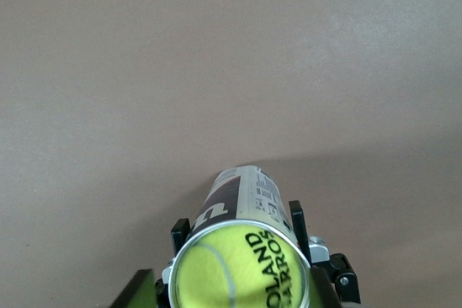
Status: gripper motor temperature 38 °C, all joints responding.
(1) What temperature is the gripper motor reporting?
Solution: The gripper motor is reporting 38 °C.
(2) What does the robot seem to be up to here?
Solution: Gripping or moving a can
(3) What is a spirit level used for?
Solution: A spirit level is used to check whether a surface is perfectly horizontal or vertical.
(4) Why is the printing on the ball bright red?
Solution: The printing on the ball is actually black, not red.
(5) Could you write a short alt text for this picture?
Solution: A robot's gripper holds a can with a bright tennis ball at its open end, above a plain beige surface.
